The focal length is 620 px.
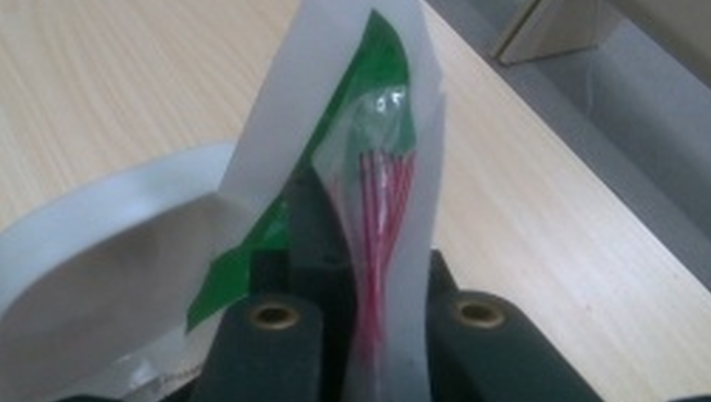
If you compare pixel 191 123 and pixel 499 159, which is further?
pixel 499 159

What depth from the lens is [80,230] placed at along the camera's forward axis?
0.095m

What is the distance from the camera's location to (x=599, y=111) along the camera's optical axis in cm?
187.5

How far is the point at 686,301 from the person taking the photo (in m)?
0.458

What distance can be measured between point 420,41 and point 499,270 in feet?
1.074

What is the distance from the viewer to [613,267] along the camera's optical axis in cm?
44.9

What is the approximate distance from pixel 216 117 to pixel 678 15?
141.4 centimetres

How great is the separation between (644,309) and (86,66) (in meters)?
0.395

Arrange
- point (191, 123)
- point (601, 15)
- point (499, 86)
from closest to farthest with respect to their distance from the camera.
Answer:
point (191, 123), point (499, 86), point (601, 15)

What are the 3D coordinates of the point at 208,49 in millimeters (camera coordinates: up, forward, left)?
(106, 419, 103)

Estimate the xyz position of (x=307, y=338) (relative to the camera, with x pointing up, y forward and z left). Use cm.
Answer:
(-1.5, 6.8, 0.5)

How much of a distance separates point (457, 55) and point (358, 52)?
0.469m

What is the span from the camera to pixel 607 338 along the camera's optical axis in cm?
40.2

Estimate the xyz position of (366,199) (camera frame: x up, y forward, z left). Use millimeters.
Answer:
(0, 85, -1)

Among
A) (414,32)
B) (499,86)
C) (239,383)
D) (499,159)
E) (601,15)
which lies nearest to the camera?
(239,383)

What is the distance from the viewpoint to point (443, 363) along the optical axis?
0.227ft

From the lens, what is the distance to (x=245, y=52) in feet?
1.413

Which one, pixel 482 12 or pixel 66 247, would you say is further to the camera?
pixel 482 12

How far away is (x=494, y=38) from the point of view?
1813 mm

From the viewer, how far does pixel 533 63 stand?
1.902 meters

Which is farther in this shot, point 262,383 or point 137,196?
point 137,196

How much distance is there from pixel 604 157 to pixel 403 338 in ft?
5.894

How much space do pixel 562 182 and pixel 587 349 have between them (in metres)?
0.144
